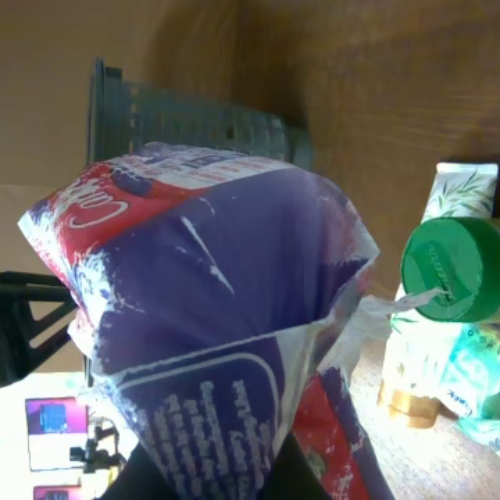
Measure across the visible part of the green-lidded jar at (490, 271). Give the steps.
Physical size ≈ 6.0 cm
Endpoints: (490, 220), (490, 321)
Size in pixels = 321 - 220 = 101 px
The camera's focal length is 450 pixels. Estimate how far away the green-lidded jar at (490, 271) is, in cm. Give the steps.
Distance from the camera = focal length × physical size / size in pixels = 450 × 6.0 / 101 = 26.7 cm
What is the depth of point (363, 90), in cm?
49.8
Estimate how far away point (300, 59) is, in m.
0.640
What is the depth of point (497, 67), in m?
0.338
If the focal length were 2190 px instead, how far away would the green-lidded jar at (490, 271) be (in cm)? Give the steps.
Distance from the camera = focal length × physical size / size in pixels = 2190 × 6.0 / 101 = 130.1 cm
